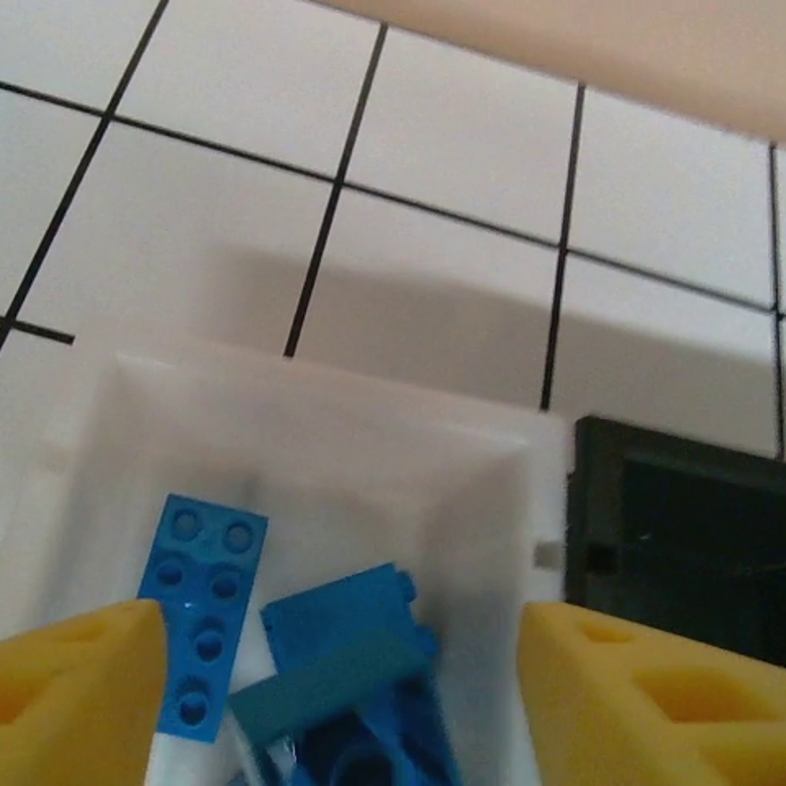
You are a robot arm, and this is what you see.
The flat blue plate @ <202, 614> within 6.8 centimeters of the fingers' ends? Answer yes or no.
no
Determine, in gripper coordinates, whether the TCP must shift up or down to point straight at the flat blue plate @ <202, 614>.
down
